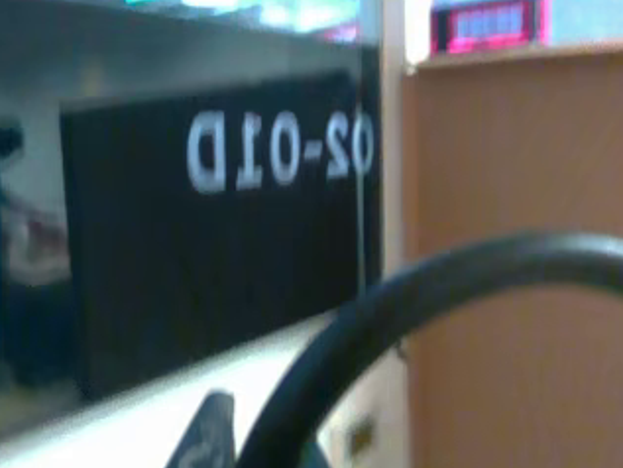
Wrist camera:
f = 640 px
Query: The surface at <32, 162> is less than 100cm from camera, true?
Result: Yes
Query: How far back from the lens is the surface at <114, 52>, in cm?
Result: 61.9cm
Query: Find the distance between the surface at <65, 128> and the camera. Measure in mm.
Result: 582mm
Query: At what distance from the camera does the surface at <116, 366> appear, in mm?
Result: 655mm
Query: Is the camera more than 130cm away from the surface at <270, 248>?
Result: No
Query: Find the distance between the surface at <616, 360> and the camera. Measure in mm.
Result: 882mm
